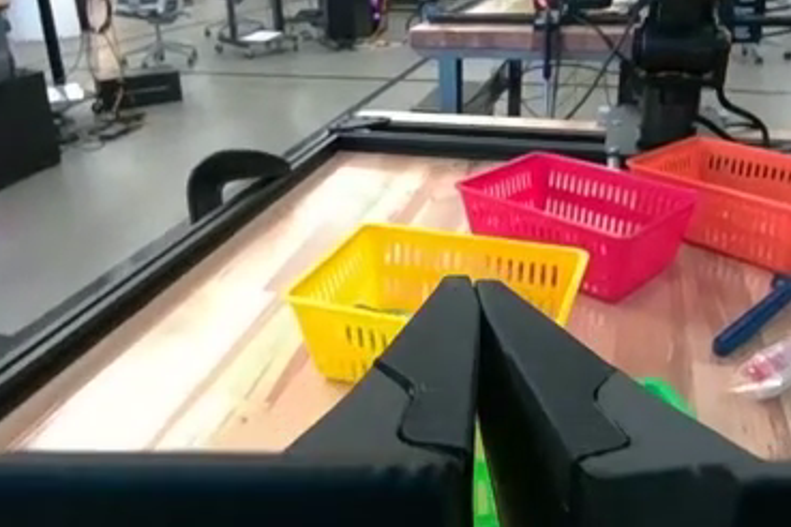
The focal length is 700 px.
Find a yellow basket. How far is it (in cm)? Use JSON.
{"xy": [365, 290], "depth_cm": 46.1}
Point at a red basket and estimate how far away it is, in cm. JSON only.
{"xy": [787, 221], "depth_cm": 47.8}
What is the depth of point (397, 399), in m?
0.067
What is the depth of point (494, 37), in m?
1.688
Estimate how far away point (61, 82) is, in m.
3.654
